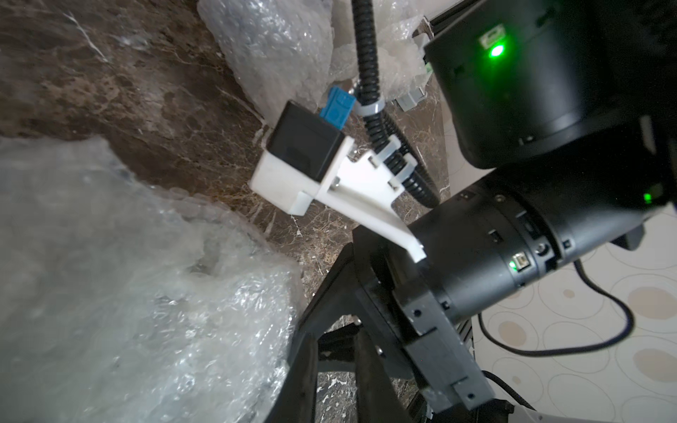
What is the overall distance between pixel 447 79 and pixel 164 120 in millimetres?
176

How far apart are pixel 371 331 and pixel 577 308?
0.665 meters

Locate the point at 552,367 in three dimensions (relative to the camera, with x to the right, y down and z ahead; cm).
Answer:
(51.1, 34.2, 55.4)

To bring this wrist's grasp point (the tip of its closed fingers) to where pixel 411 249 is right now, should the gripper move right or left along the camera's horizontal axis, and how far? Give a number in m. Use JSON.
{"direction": "right", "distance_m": 0.036}

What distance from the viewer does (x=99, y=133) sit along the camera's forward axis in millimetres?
138

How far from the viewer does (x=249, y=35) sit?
15.9cm

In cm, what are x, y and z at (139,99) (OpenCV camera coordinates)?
(-12.6, -6.8, 15.3)

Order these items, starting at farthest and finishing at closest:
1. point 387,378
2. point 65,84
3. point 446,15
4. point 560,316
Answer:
point 446,15, point 560,316, point 65,84, point 387,378

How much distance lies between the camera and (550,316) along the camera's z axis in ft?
1.809

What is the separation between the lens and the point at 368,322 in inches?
4.84

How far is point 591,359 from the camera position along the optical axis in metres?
0.512

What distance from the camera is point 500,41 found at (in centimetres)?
8.3

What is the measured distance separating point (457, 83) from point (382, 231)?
0.218 ft

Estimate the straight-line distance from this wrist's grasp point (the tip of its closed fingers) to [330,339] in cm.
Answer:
7.0

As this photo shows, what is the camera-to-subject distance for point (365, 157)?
11.9 centimetres

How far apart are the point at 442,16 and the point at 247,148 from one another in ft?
2.245

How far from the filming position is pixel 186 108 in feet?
0.567

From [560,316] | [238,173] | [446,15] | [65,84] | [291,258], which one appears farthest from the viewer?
[446,15]

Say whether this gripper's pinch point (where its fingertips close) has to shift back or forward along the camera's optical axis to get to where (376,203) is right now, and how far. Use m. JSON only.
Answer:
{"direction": "forward", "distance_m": 0.026}

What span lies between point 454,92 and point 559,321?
699 millimetres

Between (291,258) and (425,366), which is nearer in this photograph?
(425,366)

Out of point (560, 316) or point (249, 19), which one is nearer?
point (249, 19)

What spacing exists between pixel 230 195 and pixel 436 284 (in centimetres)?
16.1

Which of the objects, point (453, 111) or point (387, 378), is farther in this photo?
point (453, 111)

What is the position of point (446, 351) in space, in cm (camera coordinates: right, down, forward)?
(4.6, 5.4, 9.7)

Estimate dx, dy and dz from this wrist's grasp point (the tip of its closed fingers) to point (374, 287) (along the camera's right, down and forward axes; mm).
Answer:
(19, -16, 19)

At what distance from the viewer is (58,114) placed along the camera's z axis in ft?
0.416
